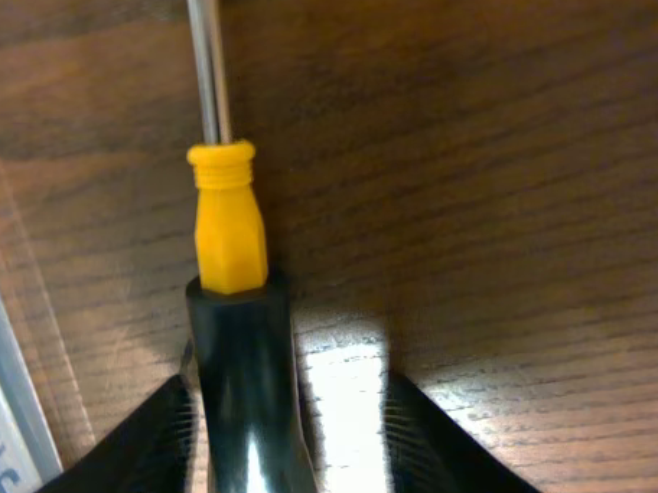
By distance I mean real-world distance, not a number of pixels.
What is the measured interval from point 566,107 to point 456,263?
0.03 m

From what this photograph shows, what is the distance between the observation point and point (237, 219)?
0.242 feet

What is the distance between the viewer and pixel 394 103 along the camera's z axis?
3.06 inches

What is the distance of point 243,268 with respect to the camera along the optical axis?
0.08 meters

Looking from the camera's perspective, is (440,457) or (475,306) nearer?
(440,457)

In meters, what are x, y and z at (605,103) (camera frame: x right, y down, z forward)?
(0.043, -0.022, 0.076)

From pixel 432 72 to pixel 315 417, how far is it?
72 millimetres

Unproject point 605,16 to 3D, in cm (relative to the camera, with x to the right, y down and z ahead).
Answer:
(4.1, -3.4, 7.2)

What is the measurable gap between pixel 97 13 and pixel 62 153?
26mm

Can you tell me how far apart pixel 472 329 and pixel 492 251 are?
16 millimetres

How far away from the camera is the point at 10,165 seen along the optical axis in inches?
3.35

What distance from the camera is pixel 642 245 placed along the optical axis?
84mm

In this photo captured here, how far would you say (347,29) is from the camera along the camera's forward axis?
7.4 cm

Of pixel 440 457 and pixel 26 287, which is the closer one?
pixel 440 457

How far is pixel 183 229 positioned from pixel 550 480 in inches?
3.61

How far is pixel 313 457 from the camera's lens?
0.343 ft

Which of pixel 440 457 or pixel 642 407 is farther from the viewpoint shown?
pixel 642 407

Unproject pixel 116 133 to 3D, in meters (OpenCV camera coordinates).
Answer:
(-0.039, -0.021, 0.082)

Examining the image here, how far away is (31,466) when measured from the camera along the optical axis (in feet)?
0.35

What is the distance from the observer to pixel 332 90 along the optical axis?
0.254ft

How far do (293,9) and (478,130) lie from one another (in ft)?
0.12
